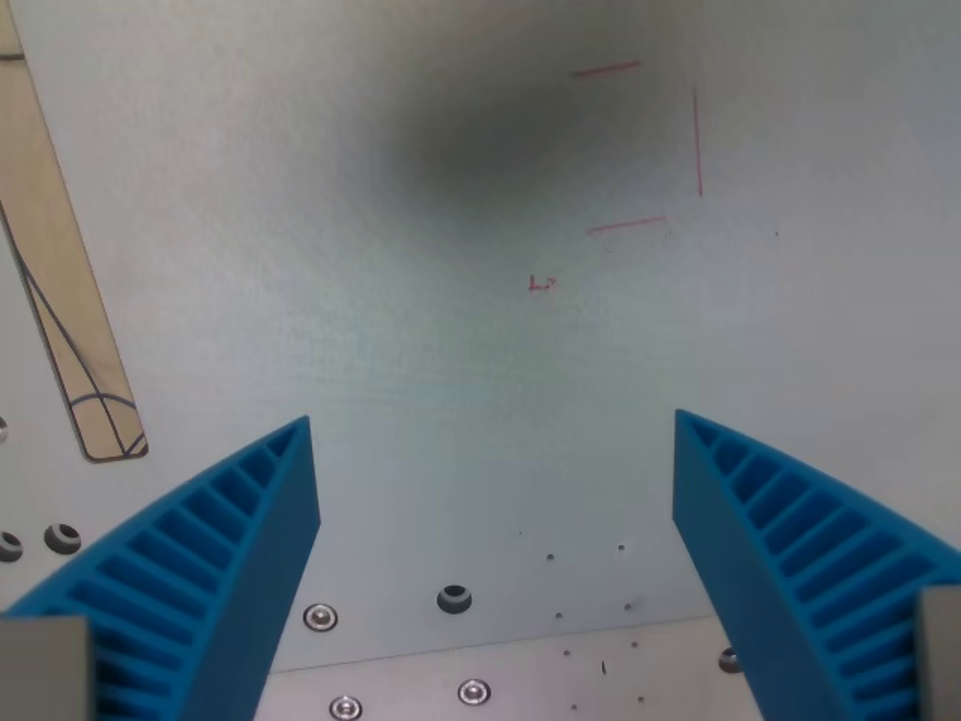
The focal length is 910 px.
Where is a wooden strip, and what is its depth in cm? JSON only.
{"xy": [69, 286], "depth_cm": 33.7}
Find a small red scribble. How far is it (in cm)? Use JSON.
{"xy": [542, 281], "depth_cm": 34.0}
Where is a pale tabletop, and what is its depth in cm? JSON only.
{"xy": [451, 376], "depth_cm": 35.5}
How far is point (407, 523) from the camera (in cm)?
38.2
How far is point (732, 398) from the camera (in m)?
0.361
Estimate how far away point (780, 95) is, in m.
0.315
